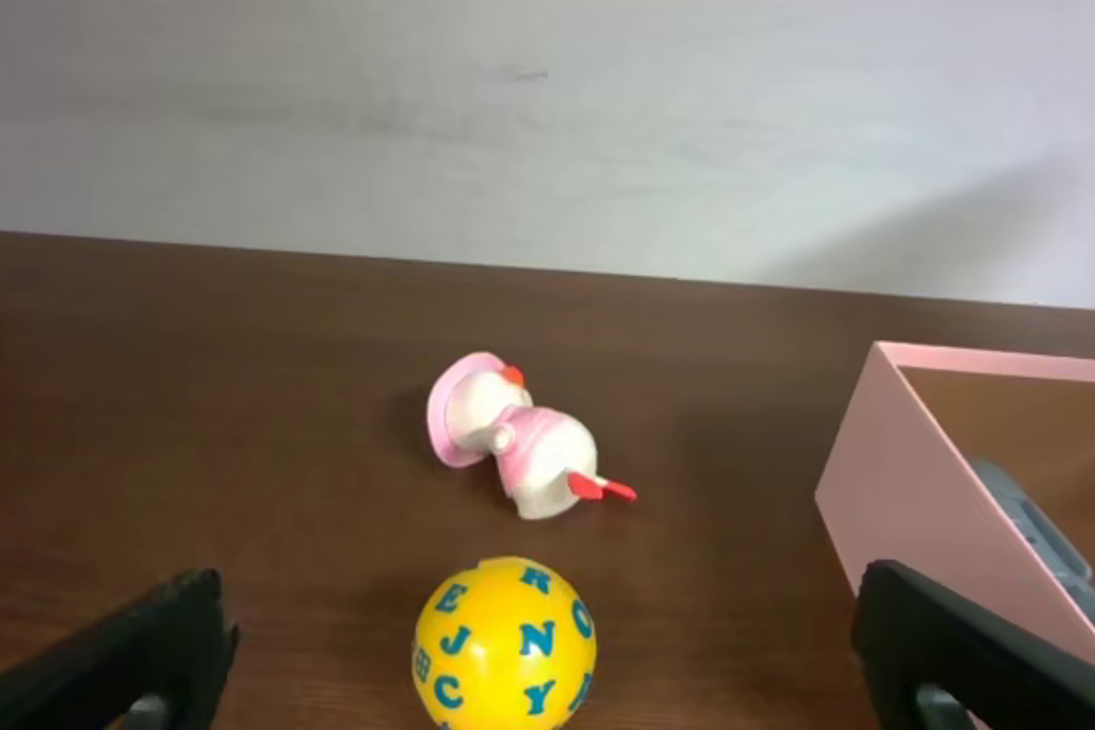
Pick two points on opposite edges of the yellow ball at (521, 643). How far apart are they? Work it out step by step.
Real size ≈ 6.5 cm
Endpoints: (414, 643), (595, 643)
Size in pixels = 595 - 414 = 181 px
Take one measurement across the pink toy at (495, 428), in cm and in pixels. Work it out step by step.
Real size ≈ 10.0 cm
Endpoints: (438, 379), (576, 498)
Size in pixels = √((576 - 438)² + (498 - 379)²) = 182 px
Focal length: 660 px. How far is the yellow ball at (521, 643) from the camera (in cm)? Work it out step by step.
Distance from the camera = focal length · real size / size in pixels = 660 · 6.5 / 181 = 23.7 cm
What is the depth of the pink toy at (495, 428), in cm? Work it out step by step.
Distance from the camera = focal length · real size / size in pixels = 660 · 10.0 / 182 = 36.3 cm
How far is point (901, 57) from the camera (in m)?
0.529
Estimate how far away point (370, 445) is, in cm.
38.5
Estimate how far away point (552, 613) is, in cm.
23.0
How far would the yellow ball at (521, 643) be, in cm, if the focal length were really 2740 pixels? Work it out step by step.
Distance from the camera = focal length · real size / size in pixels = 2740 · 6.5 / 181 = 98.4 cm
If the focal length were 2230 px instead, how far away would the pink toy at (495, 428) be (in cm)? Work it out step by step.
Distance from the camera = focal length · real size / size in pixels = 2230 · 10.0 / 182 = 122.5 cm
